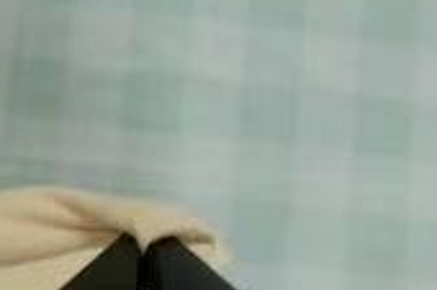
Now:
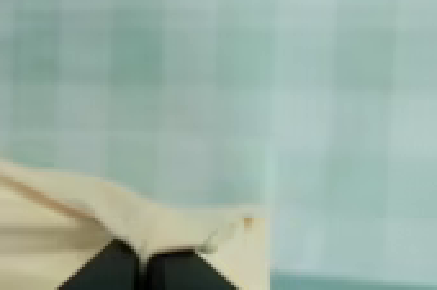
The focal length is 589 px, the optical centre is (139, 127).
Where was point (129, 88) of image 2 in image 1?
hidden
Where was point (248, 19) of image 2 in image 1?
[263, 193]
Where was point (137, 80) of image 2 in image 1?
hidden
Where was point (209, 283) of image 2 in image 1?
on the gripper
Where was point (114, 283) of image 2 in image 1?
on the gripper
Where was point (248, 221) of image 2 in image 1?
out of view
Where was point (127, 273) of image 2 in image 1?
on the gripper
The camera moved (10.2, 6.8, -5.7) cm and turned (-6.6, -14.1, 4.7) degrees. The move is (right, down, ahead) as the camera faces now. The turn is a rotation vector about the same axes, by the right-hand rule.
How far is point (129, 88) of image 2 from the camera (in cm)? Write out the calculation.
Same point in image 1: hidden, so can't triangulate
Depth by eye ≈ 44.6 cm
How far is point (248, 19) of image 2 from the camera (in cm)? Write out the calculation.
Same point in image 1: (263, 193)
Lens distortion: small
With the camera's turn undone = (263, 193) rotated by (6.6, 14.1, -4.7) degrees = (428, 110)
Shift in x = 428 − 248 = 180 px
Pixels from centre = 428 − 139 = 289 px
Depth = (focal length × move right − pixels from centre × move ahead) / shift = (589 × 10.2 − 289 × (-5.7)) / 180 = (6007.8 − (-1647.3)) / 180 = 7655.1 / 180 = 42.5 cm
